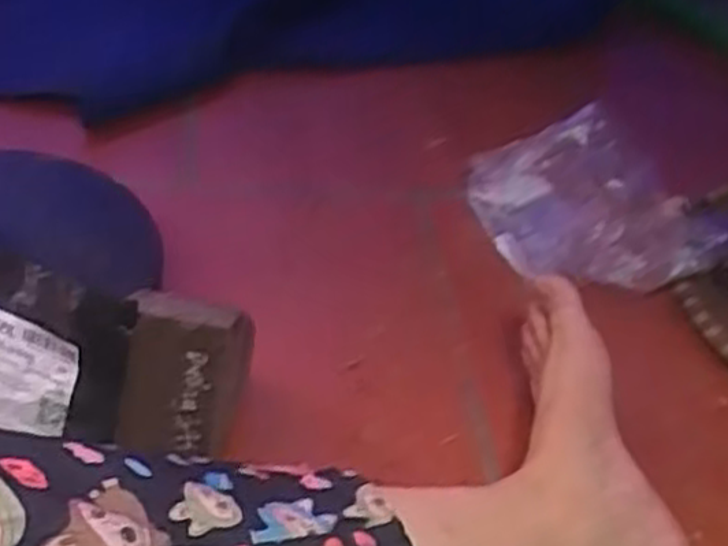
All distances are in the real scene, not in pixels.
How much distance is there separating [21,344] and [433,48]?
65.4 centimetres

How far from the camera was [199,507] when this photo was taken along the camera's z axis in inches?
16.55

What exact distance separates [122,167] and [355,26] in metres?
0.34

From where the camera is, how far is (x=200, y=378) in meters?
0.56

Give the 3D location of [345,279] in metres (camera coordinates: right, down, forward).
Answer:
(-0.014, 0.005, 0.764)

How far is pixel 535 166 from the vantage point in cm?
83.3

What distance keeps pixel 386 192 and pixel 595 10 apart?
444mm

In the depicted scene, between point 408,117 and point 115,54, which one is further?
point 115,54

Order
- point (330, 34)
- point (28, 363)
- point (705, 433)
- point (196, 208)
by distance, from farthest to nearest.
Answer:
point (330, 34) > point (196, 208) > point (705, 433) > point (28, 363)

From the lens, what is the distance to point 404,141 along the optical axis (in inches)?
35.53

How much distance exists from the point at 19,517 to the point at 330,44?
2.611ft

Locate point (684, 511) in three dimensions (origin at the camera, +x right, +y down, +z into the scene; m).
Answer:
(0.203, 0.151, 0.643)

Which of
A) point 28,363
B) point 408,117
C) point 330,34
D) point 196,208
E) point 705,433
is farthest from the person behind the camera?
point 330,34

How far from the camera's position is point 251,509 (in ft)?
1.45

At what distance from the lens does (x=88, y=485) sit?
39.3 cm

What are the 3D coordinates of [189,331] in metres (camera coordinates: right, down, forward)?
(-0.097, 0.033, 0.549)

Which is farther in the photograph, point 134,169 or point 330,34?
point 330,34

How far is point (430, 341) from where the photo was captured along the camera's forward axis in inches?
28.82

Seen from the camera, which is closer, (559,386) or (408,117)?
(559,386)

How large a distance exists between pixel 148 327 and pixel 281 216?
292 mm

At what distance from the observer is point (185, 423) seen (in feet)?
1.87

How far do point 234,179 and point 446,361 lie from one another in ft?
0.83

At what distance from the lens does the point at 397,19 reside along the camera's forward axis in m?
1.06
